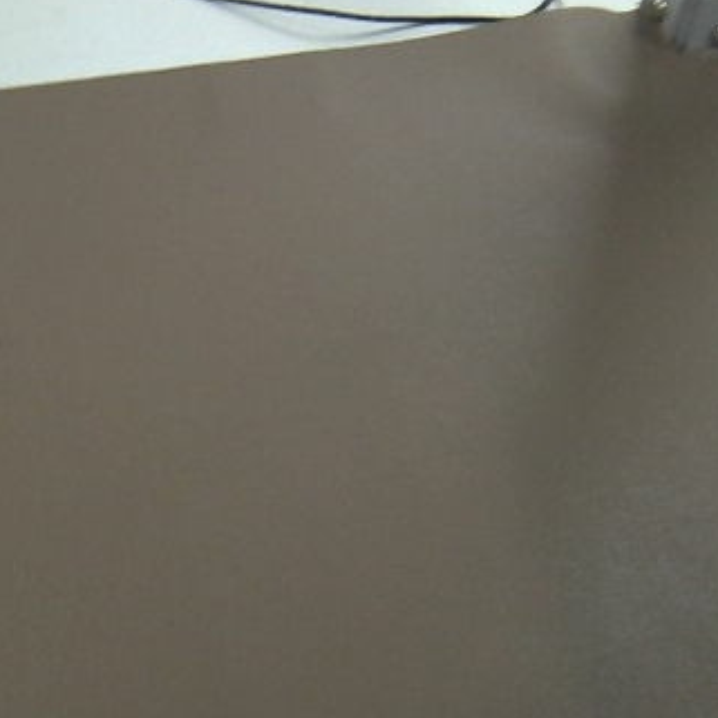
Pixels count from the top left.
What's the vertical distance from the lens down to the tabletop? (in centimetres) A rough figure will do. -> ~25 centimetres
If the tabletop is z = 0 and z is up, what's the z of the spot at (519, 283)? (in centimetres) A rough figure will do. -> ~0 centimetres
